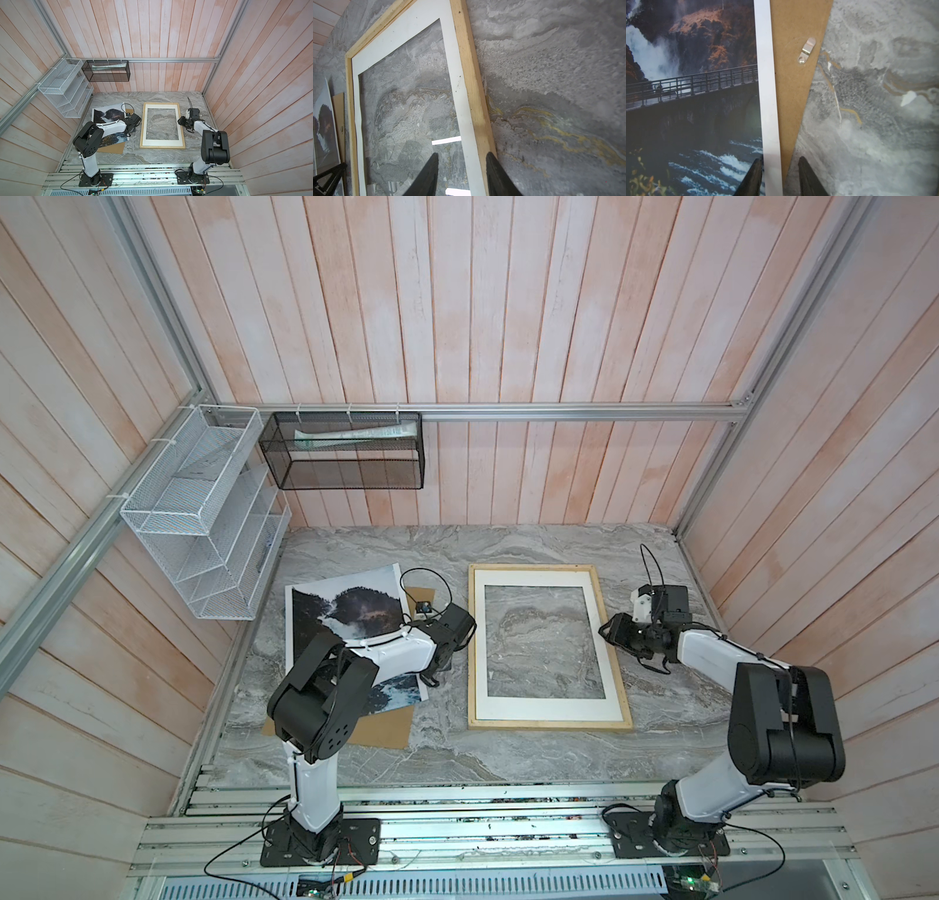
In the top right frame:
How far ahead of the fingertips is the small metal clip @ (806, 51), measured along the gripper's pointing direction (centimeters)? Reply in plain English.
The remaining forward travel before the fingers are even with the small metal clip @ (806, 51) is 4.4 centimeters.
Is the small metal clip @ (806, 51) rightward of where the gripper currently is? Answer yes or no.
yes
